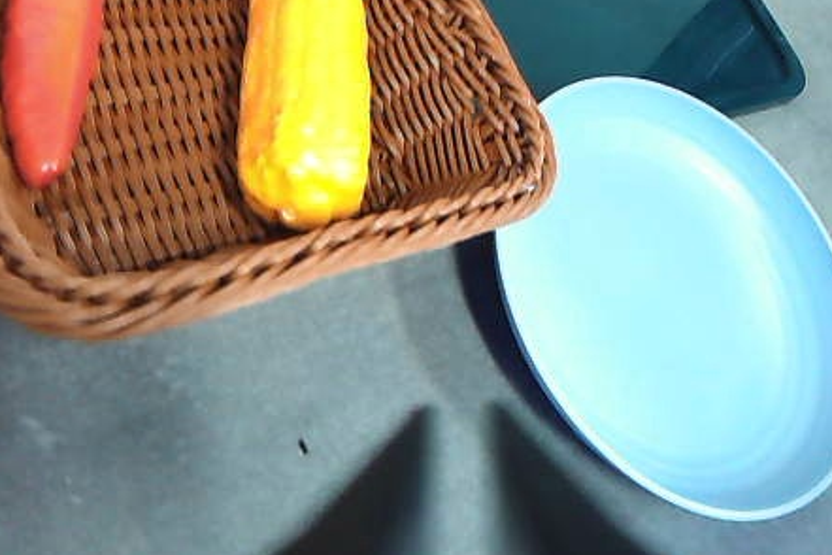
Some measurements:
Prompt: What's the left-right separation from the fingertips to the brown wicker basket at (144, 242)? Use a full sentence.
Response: In the left-right direction, the brown wicker basket at (144, 242) is displaced from the claw by 4.2 inches left.

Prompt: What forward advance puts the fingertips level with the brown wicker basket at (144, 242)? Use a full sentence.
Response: The approach depth from the fingertips to the brown wicker basket at (144, 242) is about 6.2 inches.

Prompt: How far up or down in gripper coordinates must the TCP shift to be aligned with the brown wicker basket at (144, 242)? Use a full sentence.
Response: The up/down offset of the brown wicker basket at (144, 242) from the tool axis, in the tool frame, is 1.4 inches down.

